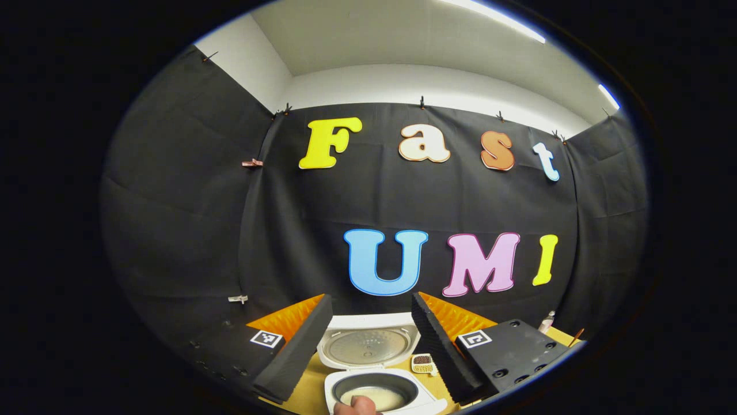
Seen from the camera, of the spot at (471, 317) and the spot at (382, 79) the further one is the spot at (382, 79).
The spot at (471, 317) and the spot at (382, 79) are 141.8 cm apart.
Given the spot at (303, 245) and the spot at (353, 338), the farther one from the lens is the spot at (303, 245).
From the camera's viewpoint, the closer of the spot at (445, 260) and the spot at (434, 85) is the spot at (445, 260).
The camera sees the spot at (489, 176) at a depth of 72.3 cm.
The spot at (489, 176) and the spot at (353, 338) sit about 88.9 cm from each other.
